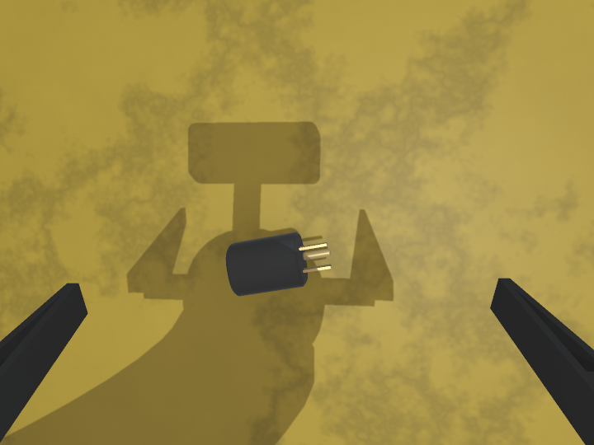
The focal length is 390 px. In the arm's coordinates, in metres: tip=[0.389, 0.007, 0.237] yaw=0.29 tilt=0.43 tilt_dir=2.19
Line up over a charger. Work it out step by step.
Charger: at (271, 264)
Going straight down, the gripper lands at: (325, 234)
Error right in the image ~ -0.028 m
Error up in the image ~ -0.013 m
Image right, in the arm's axes = (cos(yaw), sin(yaw)) = (cos(0.29), sin(0.29)) = (0.958, 0.286)
Image up, in the arm's axes = (-sin(yaw), cos(yaw)) = (-0.286, 0.958)
Move = error right * image right + error up * image up = -0.028 * (0.958, 0.286) + (-0.013) * (-0.286, 0.958) = (-0.023, -0.020) m
Goal = tip + move = (0.389, 0.007) + (-0.023, -0.020) = (0.366, -0.013) m
Length of the move = sqrt((-0.023)**2 + (-0.020)**2) = 0.030 m
Already lined up (within 0.02 m)? 0.030 >= 0.02, so no
